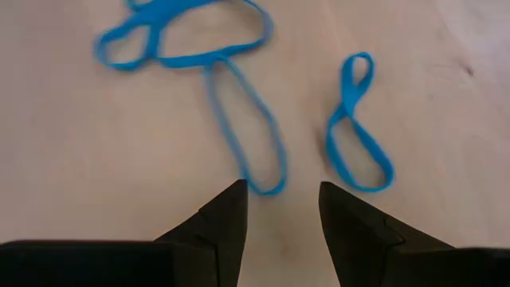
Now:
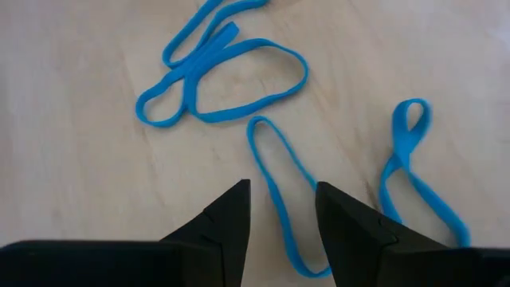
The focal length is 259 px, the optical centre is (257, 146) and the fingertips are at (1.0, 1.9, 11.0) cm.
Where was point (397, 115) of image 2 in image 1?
[345, 70]
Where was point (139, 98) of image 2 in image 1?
[99, 37]
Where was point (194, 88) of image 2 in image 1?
[159, 32]
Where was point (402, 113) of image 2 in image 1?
[349, 67]
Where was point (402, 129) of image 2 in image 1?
[349, 82]
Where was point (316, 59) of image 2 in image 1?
[278, 14]
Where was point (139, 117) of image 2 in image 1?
[98, 58]
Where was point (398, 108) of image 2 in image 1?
[347, 63]
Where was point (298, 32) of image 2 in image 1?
out of view
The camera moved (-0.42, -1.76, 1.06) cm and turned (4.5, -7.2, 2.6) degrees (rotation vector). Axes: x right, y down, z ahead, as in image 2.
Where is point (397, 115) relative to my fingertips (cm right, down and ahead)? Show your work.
In image 1: (345, 70)
Lens distortion: small
With the camera's turn undone = (345, 70) rotated by (-4.5, 7.2, -2.6) degrees = (378, 84)
Shift in y = 84 − 115 = -31 px
Pixels from centre = 84 − 146 = -62 px
Depth = (focal length × move down − pixels from centre × move ahead) ÷ shift = (259 × (-1.76) − (-62) × 1.06) ÷ (-31) = (-455.84 − (-65.72)) ÷ (-31) = -390.12 ÷ (-31) = 12.6 cm
Right of the camera = (x − centre x) × depth ÷ focal length = (397 − 257) × 12.6 ÷ 259 = 6.8 cm
Down from the camera = (y − centre y) × depth ÷ focal length = (115 − 146) × 12.6 ÷ 259 = -1.5 cm
Offset = (right, down, depth) − fingertips = (6.8, -1.5, 12.6) − (1.0, 1.9, 11.0) = (5.8, -3.4, 1.6) cm
Would the fingertips close on that exact spot? no
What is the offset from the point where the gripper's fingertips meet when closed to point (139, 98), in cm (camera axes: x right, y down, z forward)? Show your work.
In image 1: (99, 37)
Lens distortion: small
With the camera's turn undone = (99, 37) rotated by (-4.5, 7.2, -2.6) degrees = (140, 72)
Shift in y = 72 − 98 = -26 px
Pixels from centre = 72 − 146 = -74 px
Depth = (focal length × move down − pixels from centre × move ahead) ÷ shift = (259 × (-1.76) − (-74) × 1.06) ÷ (-26) = (-455.84 − (-78.44)) ÷ (-26) = -377.4 ÷ (-26) = 14.5 cm
Right of the camera = (x − centre x) × depth ÷ focal length = (139 − 257) × 14.5 ÷ 259 = -6.6 cm
Down from the camera = (y − centre y) × depth ÷ focal length = (98 − 146) × 14.5 ÷ 259 = -2.7 cm
Offset = (right, down, depth) − fingertips = (-6.6, -2.7, 14.5) − (1.0, 1.9, 11.0) = (-7.6, -4.6, 3.5) cm
Would the fingertips close on that exact spot? no
